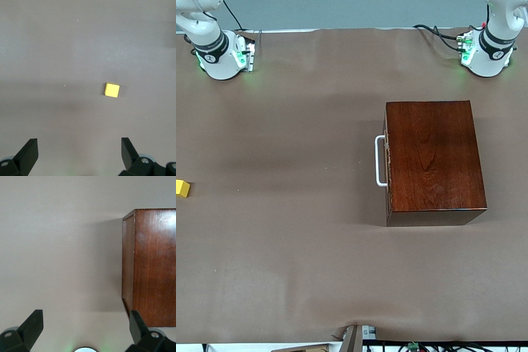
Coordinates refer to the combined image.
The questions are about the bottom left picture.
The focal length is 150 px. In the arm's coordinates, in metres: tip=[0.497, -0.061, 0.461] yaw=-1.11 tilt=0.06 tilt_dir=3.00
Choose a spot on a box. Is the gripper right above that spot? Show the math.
Box: at (171, 268)
Going straight down, the gripper lands at: (96, 261)
Gap right in the picture ≈ 0.212 m
Gap up in the picture ≈ 0.008 m (measured in the arm's xy plane; from this camera angle, the point appears below the landing spot)
Picture right, in the arm's axes = (cos(yaw), sin(yaw)) = (cos(-1.11), sin(-1.11)) = (0.445, -0.896)
Picture up, in the arm's axes = (-sin(yaw), cos(yaw)) = (0.896, 0.445)
Move = gap right · picture right + gap up · picture up = 0.212 · (0.445, -0.896) + 0.008 · (0.896, 0.445) = (0.102, -0.186) m
New position = tip + move = (0.497, -0.061) + (0.102, -0.186) = (0.599, -0.247) m
Distance to move = √(0.102² + (-0.186)²) = 0.212 m
Lined up (within 0.02 m)? 0.212 ≥ 0.02, so no
